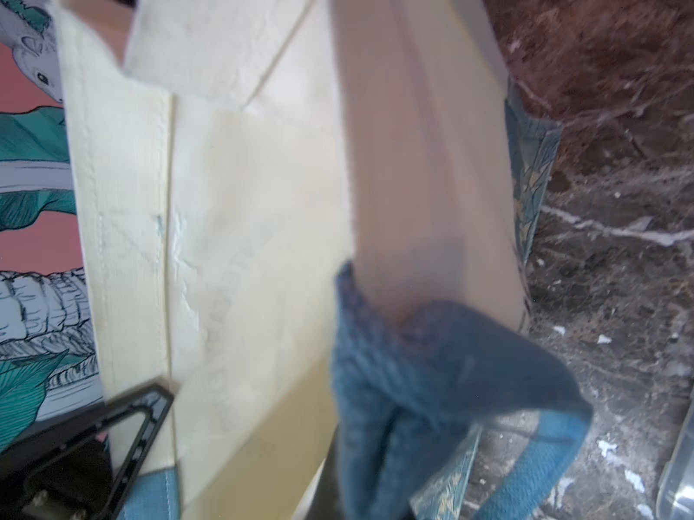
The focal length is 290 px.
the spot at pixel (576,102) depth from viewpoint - 224 millimeters
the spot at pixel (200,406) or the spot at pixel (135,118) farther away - The spot at pixel (200,406)
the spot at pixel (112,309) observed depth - 139 millimeters
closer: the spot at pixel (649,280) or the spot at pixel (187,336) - The spot at pixel (187,336)
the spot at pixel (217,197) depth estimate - 135 millimeters
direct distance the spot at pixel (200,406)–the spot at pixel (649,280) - 305 millimeters
